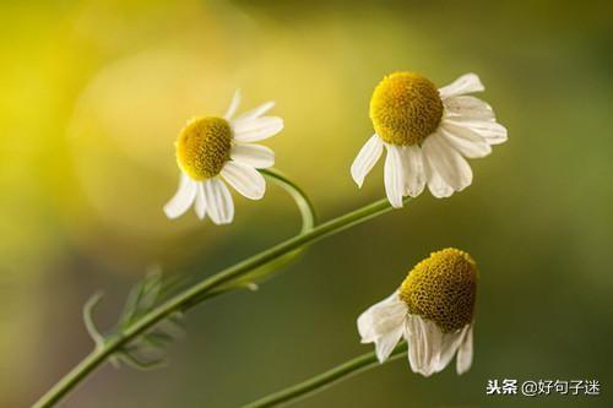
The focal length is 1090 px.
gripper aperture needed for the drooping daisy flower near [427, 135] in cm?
1.7 cm.
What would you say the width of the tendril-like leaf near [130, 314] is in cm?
1.3 cm.
